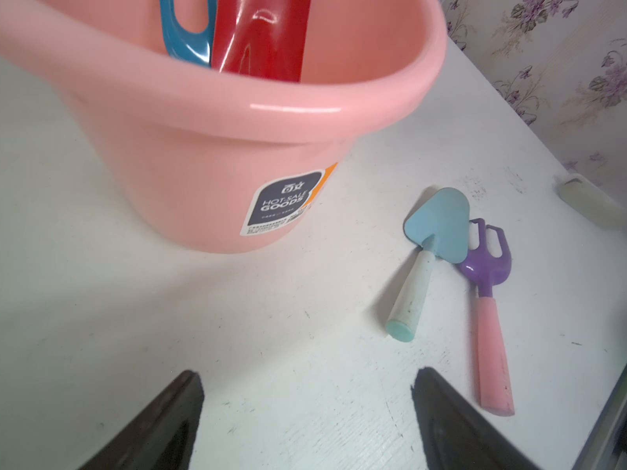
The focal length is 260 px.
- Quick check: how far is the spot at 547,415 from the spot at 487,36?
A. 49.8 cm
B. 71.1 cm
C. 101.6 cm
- B
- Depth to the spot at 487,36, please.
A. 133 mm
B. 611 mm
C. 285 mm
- B
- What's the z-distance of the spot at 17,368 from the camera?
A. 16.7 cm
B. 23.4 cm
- A
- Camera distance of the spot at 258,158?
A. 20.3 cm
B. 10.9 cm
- B
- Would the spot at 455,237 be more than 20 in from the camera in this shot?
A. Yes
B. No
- B
